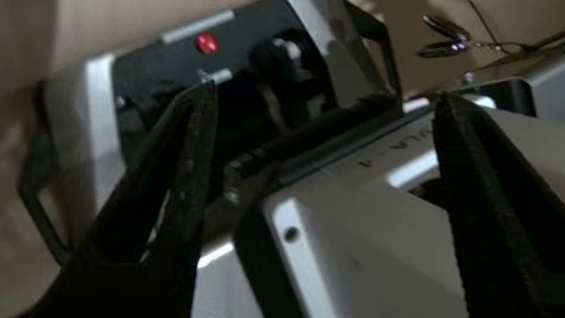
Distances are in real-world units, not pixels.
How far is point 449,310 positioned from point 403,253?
3.7 cm

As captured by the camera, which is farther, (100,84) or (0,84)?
(100,84)

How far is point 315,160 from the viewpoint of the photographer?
39.9cm

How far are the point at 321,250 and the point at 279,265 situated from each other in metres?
0.031

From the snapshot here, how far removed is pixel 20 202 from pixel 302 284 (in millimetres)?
713

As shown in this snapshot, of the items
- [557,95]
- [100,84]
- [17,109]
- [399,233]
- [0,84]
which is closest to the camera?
[0,84]

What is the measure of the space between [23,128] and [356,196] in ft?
2.361

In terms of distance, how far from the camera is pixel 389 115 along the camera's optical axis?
16.64 inches

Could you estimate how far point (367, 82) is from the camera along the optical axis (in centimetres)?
84.5

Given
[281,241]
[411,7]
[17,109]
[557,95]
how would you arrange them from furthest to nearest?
1. [411,7]
2. [17,109]
3. [557,95]
4. [281,241]

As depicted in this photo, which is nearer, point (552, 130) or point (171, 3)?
point (171, 3)

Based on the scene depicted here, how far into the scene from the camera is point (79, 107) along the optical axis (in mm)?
677

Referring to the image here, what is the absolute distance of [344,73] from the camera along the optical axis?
82.1 cm

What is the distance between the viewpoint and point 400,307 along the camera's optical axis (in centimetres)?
29.2

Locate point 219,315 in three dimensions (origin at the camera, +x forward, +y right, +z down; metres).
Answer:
(0.351, -0.040, 0.099)

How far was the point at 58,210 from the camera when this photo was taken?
73.6cm

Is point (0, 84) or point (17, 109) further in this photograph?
point (17, 109)

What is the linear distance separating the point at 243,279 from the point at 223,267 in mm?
17

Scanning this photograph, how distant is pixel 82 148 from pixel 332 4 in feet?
1.313

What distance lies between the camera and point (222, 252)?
34.4cm

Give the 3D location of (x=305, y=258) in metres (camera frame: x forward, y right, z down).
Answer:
(0.369, 0.016, 0.066)

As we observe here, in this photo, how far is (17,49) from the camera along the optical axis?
0.188 metres

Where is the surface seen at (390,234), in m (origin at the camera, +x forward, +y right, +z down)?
(0.292, 0.057, 0.040)
